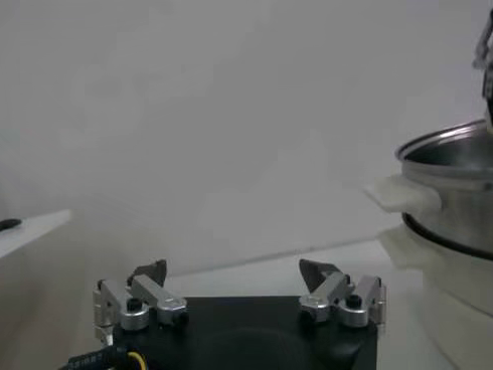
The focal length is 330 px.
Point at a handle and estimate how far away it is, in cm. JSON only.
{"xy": [399, 195], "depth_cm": 30.6}
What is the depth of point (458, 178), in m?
0.259
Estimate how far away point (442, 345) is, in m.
0.342
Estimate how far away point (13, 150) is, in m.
0.730
